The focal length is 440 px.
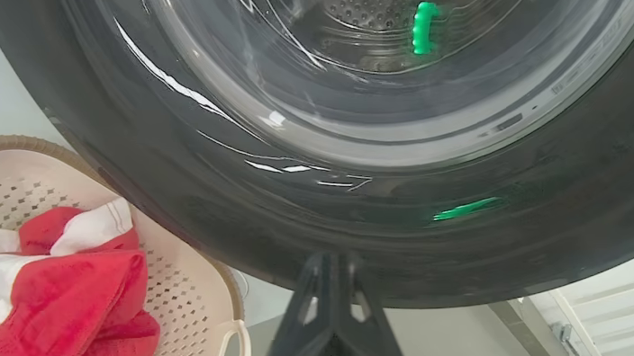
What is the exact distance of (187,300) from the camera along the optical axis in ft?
1.700

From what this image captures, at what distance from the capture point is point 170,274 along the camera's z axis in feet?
1.653

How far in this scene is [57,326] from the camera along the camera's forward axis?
0.373 meters

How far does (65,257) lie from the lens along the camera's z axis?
39.5 cm

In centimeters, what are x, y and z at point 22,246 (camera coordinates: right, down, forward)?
(-29.8, 7.0, 44.3)

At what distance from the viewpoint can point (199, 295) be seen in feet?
1.681

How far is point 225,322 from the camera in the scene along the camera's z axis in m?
0.513

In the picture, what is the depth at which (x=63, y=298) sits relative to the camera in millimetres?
381

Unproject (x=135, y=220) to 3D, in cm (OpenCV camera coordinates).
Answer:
(-19.2, 4.6, 47.0)

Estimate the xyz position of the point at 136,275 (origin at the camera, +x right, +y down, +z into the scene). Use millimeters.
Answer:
(-180, 98, 435)

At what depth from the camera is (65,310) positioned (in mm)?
379

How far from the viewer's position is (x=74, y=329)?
0.377 metres
